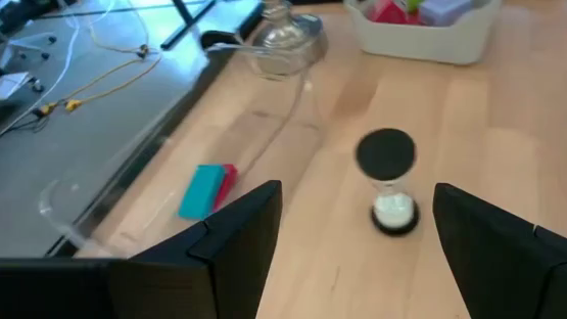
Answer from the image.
- the black lid at column 385, row 153 width: 4.4 centimeters
- the black lid at column 385, row 153 camera distance: 25.1 centimeters
